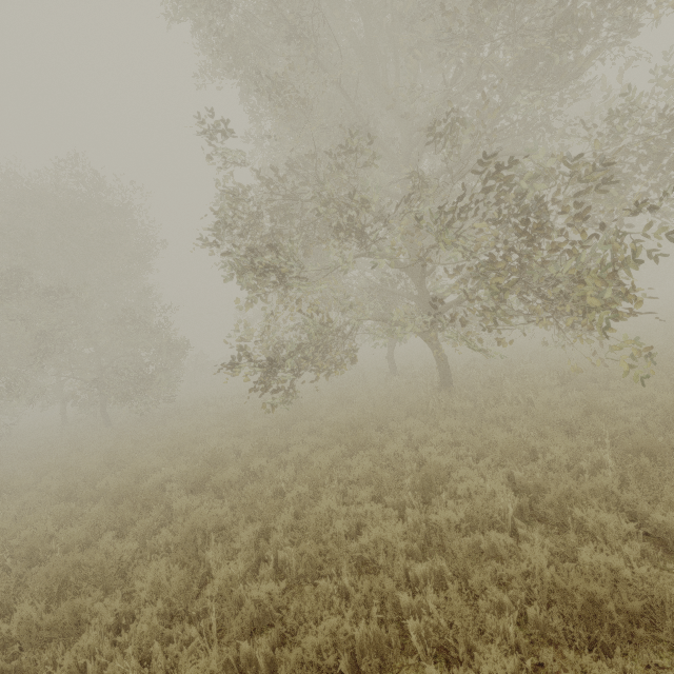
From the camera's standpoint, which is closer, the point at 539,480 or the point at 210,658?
the point at 210,658

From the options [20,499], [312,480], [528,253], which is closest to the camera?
[528,253]

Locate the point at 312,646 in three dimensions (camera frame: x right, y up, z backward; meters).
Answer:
(-0.23, -2.93, -3.20)

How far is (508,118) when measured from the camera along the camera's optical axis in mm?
9922

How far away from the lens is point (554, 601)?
3.40 meters

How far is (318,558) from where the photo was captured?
4.51m

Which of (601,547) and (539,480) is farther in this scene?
(539,480)

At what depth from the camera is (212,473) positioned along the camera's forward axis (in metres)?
8.25

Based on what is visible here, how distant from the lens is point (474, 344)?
7.44 metres

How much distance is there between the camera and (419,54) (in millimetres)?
9211

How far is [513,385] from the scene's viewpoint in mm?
10250

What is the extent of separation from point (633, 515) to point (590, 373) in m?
7.12

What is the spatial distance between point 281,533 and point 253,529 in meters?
0.49

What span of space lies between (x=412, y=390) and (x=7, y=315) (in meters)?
17.6

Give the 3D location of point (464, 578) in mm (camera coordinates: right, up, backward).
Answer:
(1525, -2880, -4016)

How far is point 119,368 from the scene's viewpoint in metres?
20.5

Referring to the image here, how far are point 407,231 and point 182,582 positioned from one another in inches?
275

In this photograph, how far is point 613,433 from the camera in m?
6.38

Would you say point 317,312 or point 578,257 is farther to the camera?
point 317,312

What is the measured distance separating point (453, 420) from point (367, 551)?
4.36 meters

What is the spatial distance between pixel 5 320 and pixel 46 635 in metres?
15.7

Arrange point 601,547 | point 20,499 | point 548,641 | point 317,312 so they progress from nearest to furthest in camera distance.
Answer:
point 548,641 → point 601,547 → point 317,312 → point 20,499

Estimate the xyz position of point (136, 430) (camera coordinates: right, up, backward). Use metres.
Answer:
(-9.54, -4.43, -16.03)
